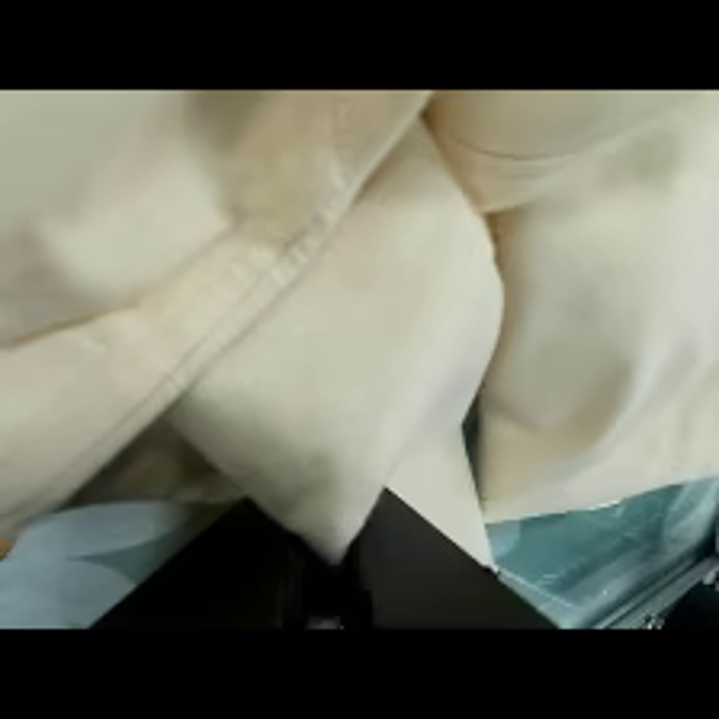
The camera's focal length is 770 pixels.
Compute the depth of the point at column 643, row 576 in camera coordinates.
about 509mm
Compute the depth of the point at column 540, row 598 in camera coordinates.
about 391mm
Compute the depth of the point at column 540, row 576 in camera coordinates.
about 378mm
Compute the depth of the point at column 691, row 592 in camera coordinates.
about 605mm
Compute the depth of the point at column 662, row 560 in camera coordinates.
about 530mm
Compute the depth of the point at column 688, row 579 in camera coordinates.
about 597mm
